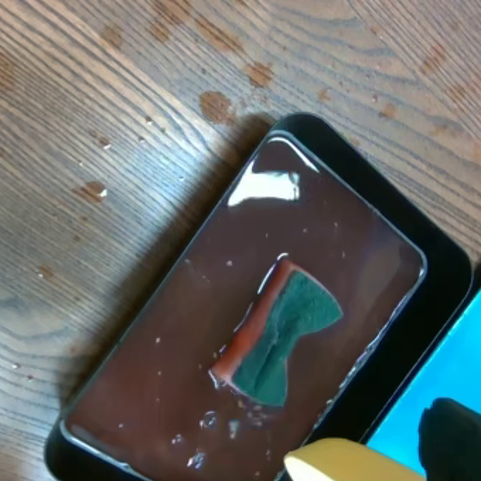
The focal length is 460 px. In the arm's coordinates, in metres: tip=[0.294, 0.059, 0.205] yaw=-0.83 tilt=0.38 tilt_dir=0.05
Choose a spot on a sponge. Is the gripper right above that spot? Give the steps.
Sponge: at (293, 310)
Where the gripper would land: (117, 254)
Offset right in the picture ~ 0.114 m
Offset up in the picture ~ -0.037 m
Picture right, in the arm's axes = (cos(yaw), sin(yaw)) = (cos(-0.83), sin(-0.83)) = (0.675, -0.738)
Picture up, in the arm's axes = (-sin(yaw), cos(yaw)) = (0.738, 0.675)
Move = offset right * picture right + offset up * picture up = 0.114 * (0.675, -0.738) + (-0.037) * (0.738, 0.675) = (0.050, -0.109) m
New position = tip + move = (0.294, 0.059) + (0.050, -0.109) = (0.344, -0.050) m
Length of the move = sqrt(0.050**2 + (-0.109)**2) = 0.120 m
Lined up (within 0.02 m)? 0.120 >= 0.02, so no
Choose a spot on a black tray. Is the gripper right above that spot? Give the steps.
Black tray: at (79, 468)
Where the gripper would land: (117, 254)
Offset right in the picture ~ -0.029 m
Offset up in the picture ~ -0.143 m
Picture right, in the arm's axes = (cos(yaw), sin(yaw)) = (cos(-0.83), sin(-0.83)) = (0.675, -0.738)
Picture up, in the arm's axes = (-sin(yaw), cos(yaw)) = (0.738, 0.675)
Move = offset right * picture right + offset up * picture up = -0.029 * (0.675, -0.738) + (-0.143) * (0.738, 0.675) = (-0.125, -0.075) m
New position = tip + move = (0.294, 0.059) + (-0.125, -0.075) = (0.169, -0.016) m
Length of the move = sqrt((-0.125)**2 + (-0.075)**2) = 0.146 m
Lined up (within 0.02 m)? 0.146 >= 0.02, so no
